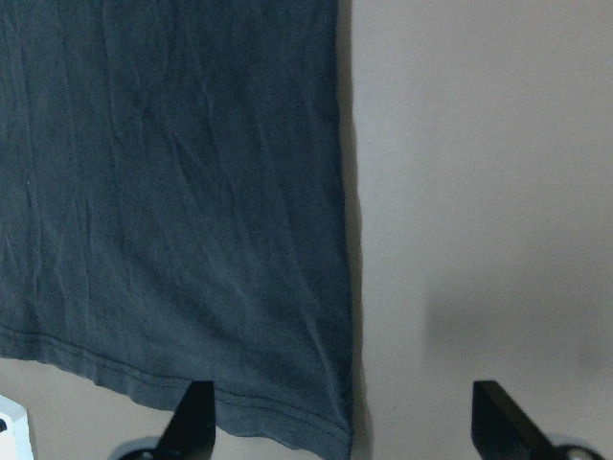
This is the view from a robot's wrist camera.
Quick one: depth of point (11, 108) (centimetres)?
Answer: 28.0
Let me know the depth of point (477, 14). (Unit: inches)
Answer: 6.3
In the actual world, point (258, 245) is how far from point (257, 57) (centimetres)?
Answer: 9.0
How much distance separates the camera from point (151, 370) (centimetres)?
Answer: 27.6
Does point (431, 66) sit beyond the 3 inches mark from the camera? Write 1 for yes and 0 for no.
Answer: 1
